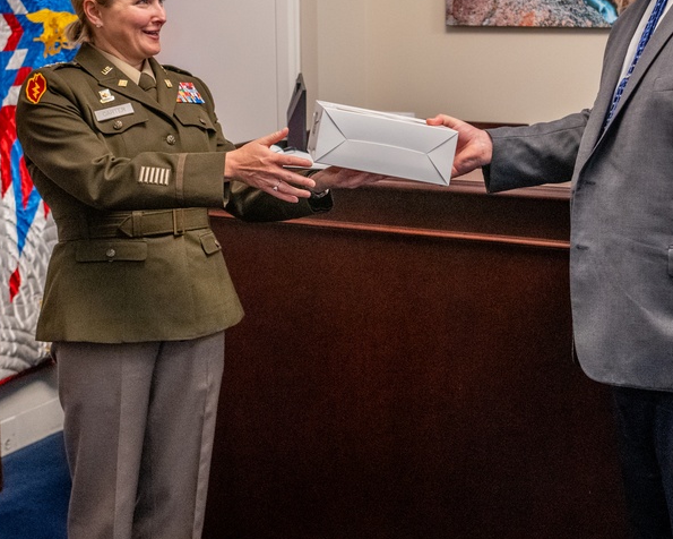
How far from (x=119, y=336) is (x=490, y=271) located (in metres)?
0.79

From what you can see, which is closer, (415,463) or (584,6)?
(415,463)

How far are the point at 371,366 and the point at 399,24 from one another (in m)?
1.97

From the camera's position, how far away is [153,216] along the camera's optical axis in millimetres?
2215

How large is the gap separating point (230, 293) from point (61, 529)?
1.22m

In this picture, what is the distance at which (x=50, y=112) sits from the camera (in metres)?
2.10

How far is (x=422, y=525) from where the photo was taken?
8.72 feet

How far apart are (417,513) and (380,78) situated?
210 centimetres

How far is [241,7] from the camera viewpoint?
401cm

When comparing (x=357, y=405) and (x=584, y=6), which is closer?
(x=357, y=405)

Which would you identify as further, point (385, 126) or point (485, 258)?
point (485, 258)

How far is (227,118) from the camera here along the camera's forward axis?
13.5ft

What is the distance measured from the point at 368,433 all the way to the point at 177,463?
519mm

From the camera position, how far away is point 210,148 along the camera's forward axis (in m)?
2.34

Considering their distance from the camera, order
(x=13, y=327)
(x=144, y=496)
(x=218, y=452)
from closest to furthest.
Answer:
(x=144, y=496) → (x=218, y=452) → (x=13, y=327)

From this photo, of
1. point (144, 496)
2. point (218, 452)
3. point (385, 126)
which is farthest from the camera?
point (218, 452)

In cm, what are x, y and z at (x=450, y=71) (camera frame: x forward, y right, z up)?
(420, 42, 72)

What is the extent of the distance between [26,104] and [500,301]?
1.03 meters

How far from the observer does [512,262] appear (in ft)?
7.94

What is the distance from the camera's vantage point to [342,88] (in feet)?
13.9

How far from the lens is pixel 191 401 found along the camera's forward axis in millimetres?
2327

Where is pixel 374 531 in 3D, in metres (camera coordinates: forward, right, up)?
(2.72, 0.09, -0.60)

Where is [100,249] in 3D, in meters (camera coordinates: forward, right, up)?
(2.19, -0.44, 0.04)
